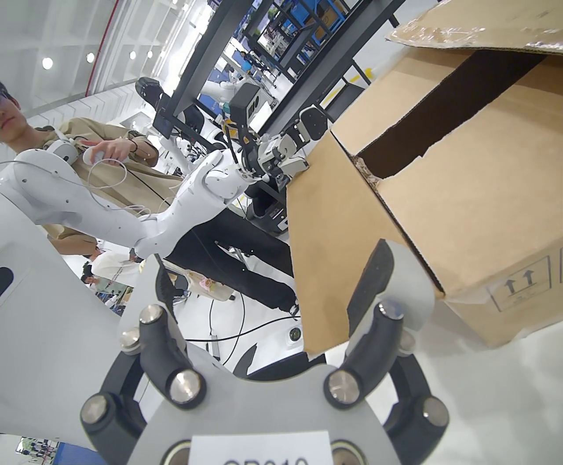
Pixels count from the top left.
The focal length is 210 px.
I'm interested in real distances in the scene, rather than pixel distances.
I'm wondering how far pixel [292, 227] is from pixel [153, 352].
10 inches

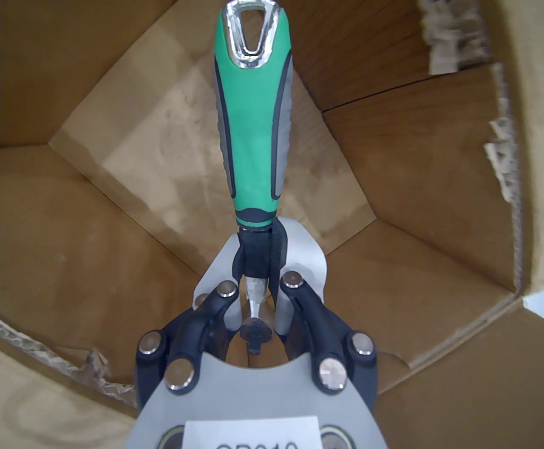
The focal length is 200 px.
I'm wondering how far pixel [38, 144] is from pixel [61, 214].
3 inches

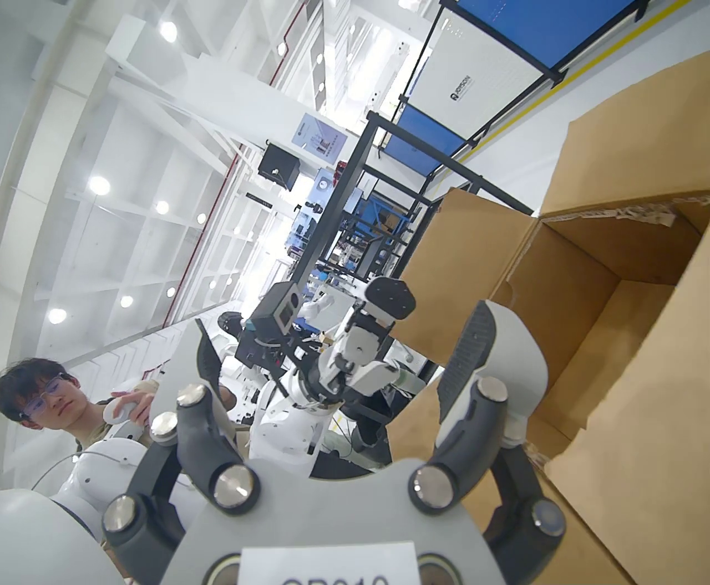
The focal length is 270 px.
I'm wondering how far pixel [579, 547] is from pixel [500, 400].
7 inches

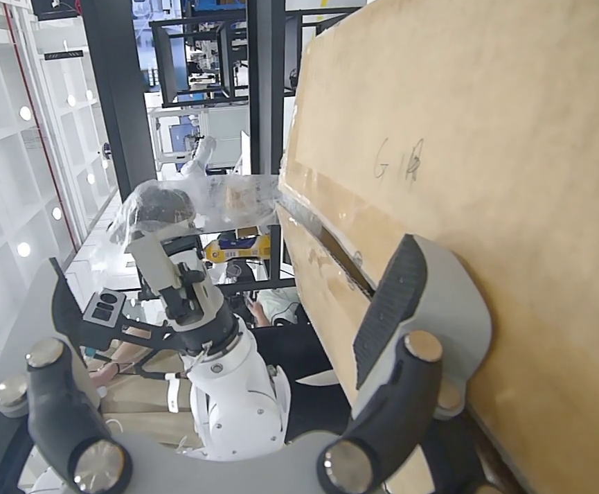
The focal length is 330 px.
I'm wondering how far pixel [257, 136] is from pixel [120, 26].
17 inches

